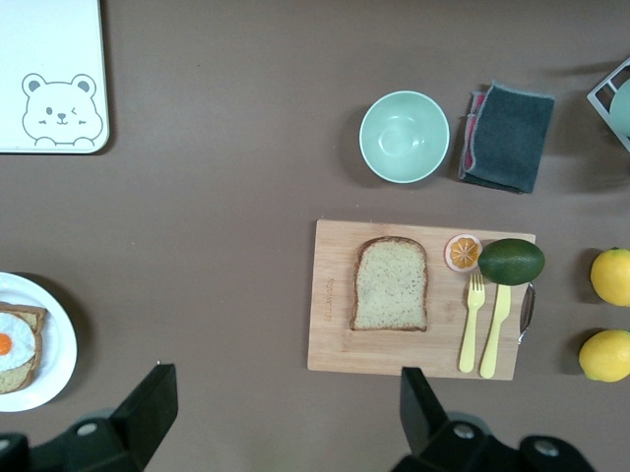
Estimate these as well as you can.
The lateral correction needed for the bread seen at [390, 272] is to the right.
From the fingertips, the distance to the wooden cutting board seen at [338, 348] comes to 0.450m.
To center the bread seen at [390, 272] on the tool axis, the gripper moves 0.124m to the right and 0.041m down.
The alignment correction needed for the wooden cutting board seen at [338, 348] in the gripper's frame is 0.047m to the right and 0.164m down.
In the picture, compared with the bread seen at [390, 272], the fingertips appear lower.
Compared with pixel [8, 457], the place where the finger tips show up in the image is higher.
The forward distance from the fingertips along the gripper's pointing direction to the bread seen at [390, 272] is 0.407m.
